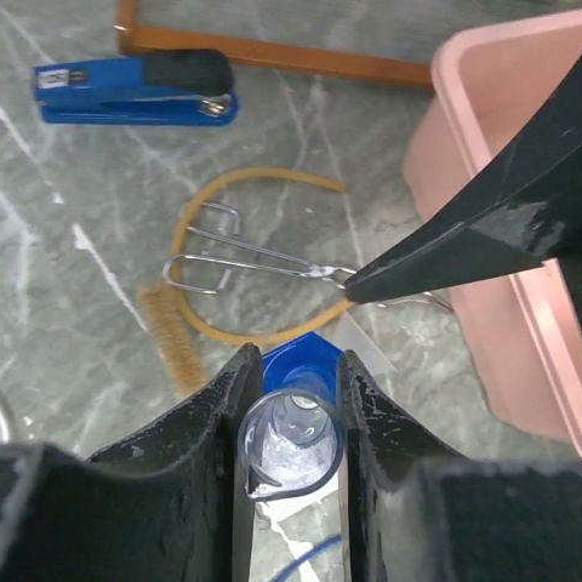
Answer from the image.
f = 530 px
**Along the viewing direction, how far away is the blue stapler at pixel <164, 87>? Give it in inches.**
15.1 inches

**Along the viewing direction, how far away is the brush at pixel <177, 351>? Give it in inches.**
15.5 inches

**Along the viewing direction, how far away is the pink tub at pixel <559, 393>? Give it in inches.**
12.0 inches

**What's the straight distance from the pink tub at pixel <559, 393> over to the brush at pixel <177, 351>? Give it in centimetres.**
26.5 centimetres

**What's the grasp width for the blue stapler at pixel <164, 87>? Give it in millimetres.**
52 millimetres

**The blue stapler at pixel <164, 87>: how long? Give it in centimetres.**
14.3 centimetres

